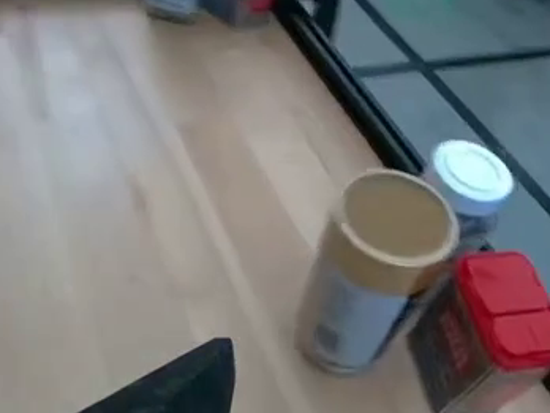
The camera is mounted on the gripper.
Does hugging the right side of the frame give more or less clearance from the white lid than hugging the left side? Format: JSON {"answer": "less"}
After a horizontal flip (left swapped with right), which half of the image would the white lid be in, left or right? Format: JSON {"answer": "left"}
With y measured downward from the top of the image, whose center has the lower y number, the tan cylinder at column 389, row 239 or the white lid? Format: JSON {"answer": "the white lid"}
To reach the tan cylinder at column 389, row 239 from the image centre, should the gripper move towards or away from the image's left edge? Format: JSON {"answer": "away from"}
